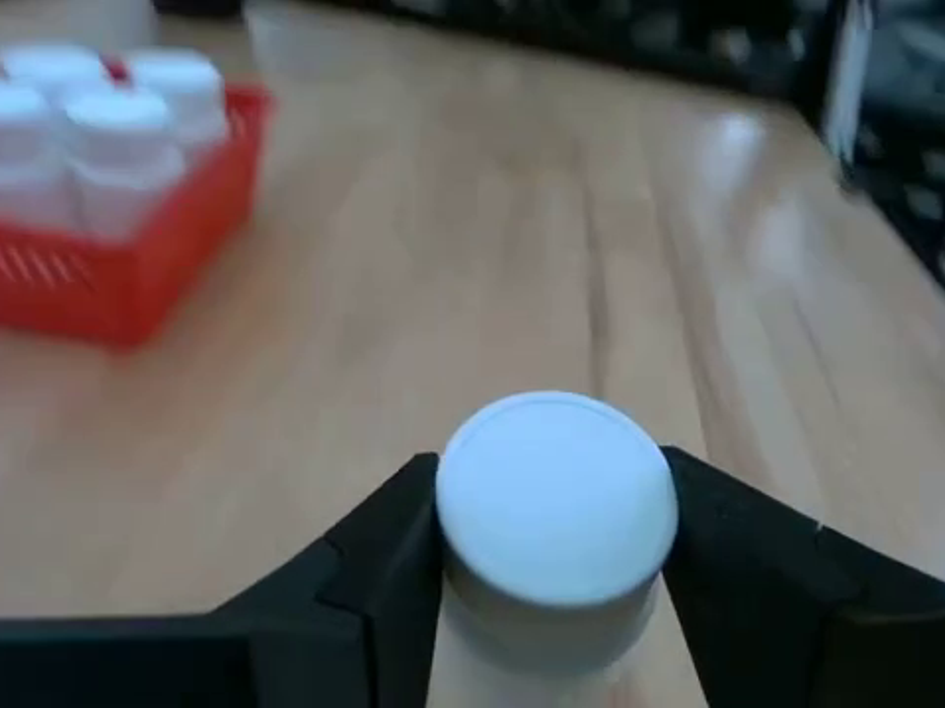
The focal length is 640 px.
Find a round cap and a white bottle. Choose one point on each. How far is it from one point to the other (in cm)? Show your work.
Round cap: pixel (559, 509), depth ~ 8.8 cm
White bottle: pixel (119, 123), depth ~ 22.6 cm
Offset in the image plane ~ 17.6 cm
Depth offset = 22.6 - 8.8 = 13.8 cm
Straight-line distance = sqrt(offset in the image plane**2 + depth offset**2) = sqrt(17.6**2 + 13.8**2) = 22.4 cm
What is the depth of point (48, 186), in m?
0.231
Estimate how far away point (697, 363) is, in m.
0.294
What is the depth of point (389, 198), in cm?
36.0
